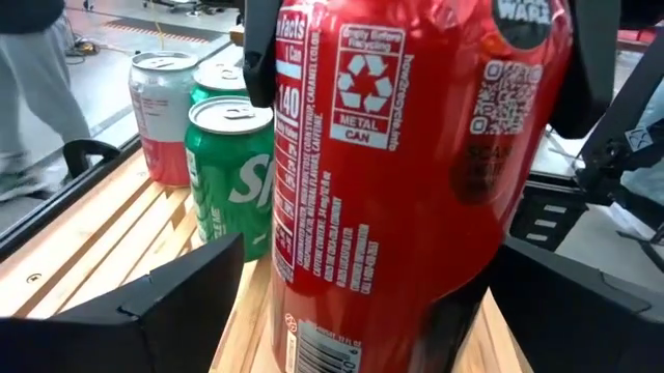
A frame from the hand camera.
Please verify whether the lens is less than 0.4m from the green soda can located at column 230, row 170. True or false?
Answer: True
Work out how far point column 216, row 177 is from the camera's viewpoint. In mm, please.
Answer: 215mm
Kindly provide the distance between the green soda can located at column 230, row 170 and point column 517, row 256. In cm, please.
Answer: 17.2cm
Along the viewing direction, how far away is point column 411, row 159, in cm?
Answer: 6.4cm
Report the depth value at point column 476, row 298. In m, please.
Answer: 0.084m
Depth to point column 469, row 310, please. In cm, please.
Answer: 8.5cm
